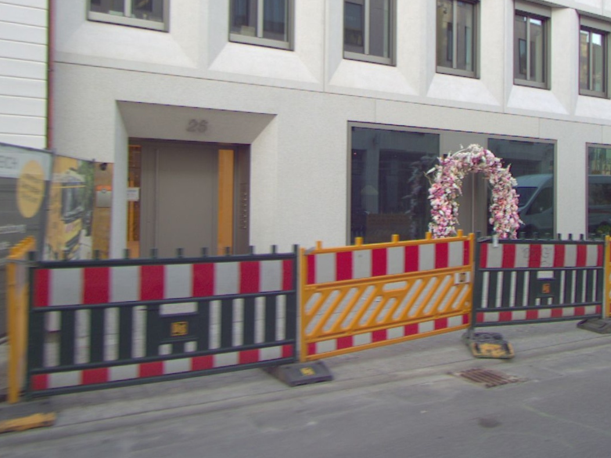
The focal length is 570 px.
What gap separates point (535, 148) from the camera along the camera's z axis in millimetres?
40506

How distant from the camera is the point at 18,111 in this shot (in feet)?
28.7

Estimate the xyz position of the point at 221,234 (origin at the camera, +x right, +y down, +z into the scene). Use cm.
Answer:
(-67, 4, 463)

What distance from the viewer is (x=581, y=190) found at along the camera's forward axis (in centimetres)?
1578

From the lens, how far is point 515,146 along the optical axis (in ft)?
129

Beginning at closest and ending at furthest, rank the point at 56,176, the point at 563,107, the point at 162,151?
1. the point at 56,176
2. the point at 162,151
3. the point at 563,107

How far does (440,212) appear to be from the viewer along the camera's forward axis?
502 inches

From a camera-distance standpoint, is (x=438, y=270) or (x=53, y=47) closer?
(x=438, y=270)

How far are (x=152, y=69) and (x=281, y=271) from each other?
6.49 m

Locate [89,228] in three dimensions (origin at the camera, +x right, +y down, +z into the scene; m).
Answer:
(-3.61, -0.02, 9.65)

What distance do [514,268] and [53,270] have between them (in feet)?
15.2

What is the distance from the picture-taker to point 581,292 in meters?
6.86

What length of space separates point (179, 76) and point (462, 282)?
6.67m

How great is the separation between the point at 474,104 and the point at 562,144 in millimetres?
3270

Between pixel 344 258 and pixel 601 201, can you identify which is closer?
pixel 344 258

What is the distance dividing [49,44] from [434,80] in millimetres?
8297

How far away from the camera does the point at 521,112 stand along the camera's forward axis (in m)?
14.6

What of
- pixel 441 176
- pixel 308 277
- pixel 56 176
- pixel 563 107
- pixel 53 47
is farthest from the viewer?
pixel 563 107

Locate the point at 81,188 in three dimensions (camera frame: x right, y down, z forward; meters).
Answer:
(-3.37, -0.59, 8.64)

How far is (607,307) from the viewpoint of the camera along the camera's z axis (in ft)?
23.6

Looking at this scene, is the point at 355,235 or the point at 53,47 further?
the point at 53,47

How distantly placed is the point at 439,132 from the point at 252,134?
14.9ft

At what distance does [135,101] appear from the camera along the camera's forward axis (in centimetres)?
1005
